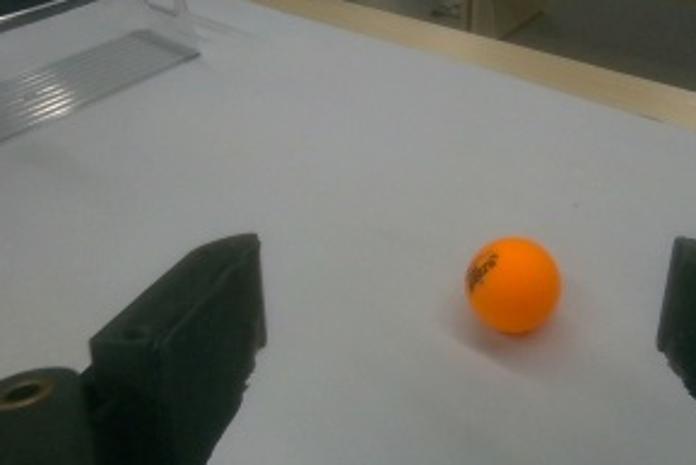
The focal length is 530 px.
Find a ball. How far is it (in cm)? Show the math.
Pixel: (514, 285)
Edge pixels: (512, 237), (512, 336)
Size in the image = 336 − 237 = 99 px
True size ≈ 4.1 cm
Distance from the camera = focal length × true size / size in the image = 530 × 4.1 / 99 = 21.9 cm
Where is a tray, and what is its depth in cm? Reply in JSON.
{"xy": [37, 44], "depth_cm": 35.0}
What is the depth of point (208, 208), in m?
0.301
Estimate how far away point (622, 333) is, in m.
0.235
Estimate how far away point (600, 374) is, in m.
0.220
